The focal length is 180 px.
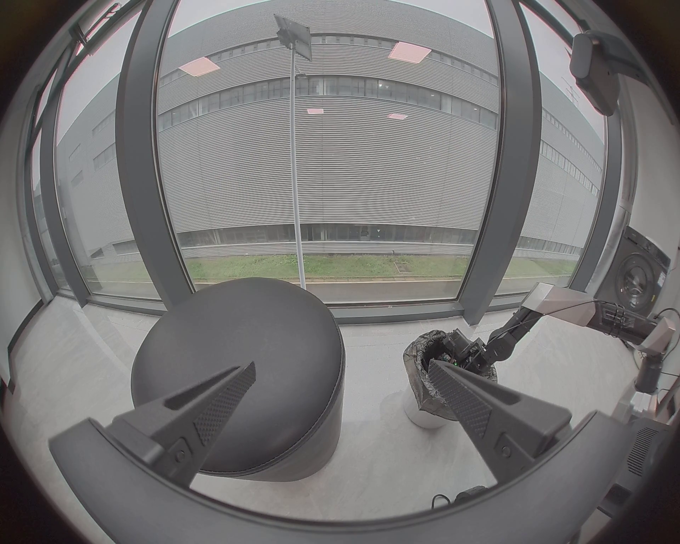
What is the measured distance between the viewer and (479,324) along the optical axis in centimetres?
80.9

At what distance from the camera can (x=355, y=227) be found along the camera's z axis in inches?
27.86

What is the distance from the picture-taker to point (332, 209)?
0.667 meters

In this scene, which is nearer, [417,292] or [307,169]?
[307,169]

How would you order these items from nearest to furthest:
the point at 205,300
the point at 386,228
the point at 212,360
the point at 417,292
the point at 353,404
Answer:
the point at 212,360 < the point at 205,300 < the point at 353,404 < the point at 386,228 < the point at 417,292

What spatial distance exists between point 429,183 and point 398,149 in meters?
0.178

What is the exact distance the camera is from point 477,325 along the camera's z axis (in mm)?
808

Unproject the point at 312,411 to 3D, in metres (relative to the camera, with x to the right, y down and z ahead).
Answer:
(-0.027, 0.135, 0.152)

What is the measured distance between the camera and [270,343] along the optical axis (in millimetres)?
211

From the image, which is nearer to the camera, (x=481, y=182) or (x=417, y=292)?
(x=481, y=182)

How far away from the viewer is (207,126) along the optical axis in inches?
18.38

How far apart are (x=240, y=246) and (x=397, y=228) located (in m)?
0.660

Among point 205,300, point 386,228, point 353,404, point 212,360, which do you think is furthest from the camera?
point 386,228

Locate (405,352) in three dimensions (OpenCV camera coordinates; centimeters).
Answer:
(18.2, 22.5, 47.6)

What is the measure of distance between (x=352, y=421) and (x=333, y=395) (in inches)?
17.81

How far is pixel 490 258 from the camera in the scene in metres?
0.674

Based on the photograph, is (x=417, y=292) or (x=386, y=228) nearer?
(x=386, y=228)

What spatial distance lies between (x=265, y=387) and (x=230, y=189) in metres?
0.705

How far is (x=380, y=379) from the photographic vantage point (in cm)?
60.3

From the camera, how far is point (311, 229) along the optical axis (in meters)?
0.704

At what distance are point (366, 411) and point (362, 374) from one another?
5.45 inches

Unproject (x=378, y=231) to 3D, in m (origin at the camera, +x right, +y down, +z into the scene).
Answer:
(0.154, -0.168, 0.720)

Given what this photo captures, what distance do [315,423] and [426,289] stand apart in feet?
2.838
